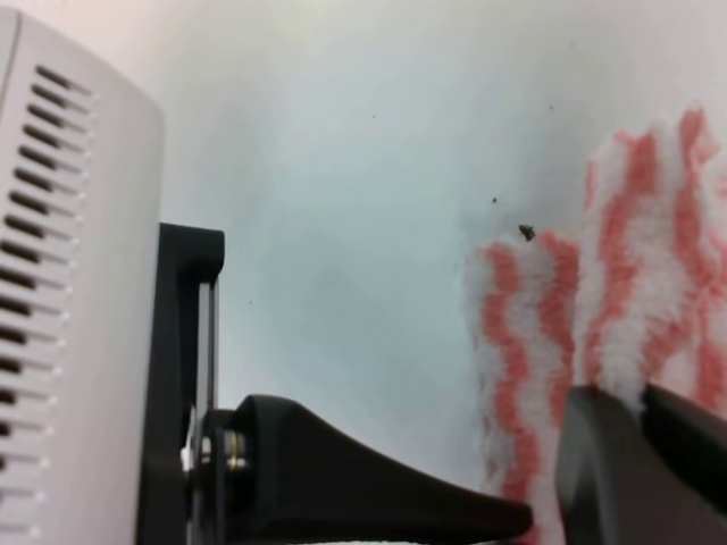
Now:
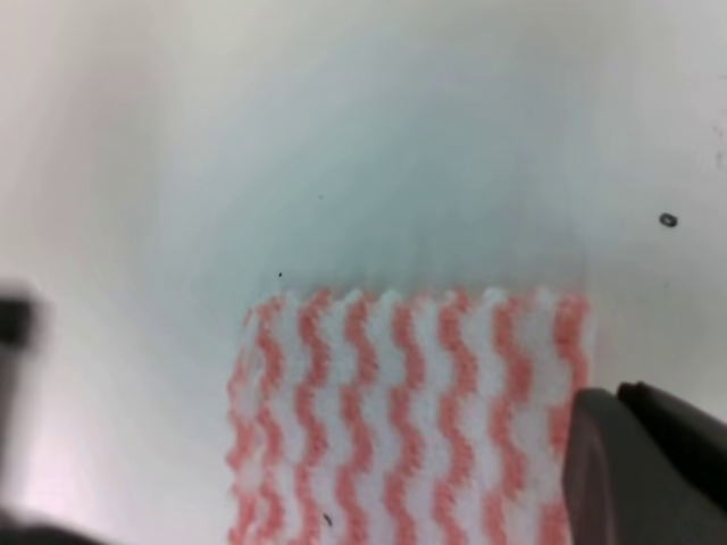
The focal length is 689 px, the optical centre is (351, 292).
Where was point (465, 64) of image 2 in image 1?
out of view
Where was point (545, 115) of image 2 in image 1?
out of view
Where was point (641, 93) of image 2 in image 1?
out of view
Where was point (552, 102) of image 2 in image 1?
out of view
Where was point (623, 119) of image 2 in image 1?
out of view
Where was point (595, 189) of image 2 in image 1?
out of view
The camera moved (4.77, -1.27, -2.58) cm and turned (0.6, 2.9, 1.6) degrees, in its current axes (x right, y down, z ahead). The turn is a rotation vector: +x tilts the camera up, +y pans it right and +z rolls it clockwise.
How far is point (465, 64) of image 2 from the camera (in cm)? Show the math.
Match in image 1: out of view, so can't triangulate
Depth by eye ≈ 16.5 cm
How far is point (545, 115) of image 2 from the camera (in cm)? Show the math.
Match in image 1: out of view, so can't triangulate
Depth by eye ≈ 15.9 cm
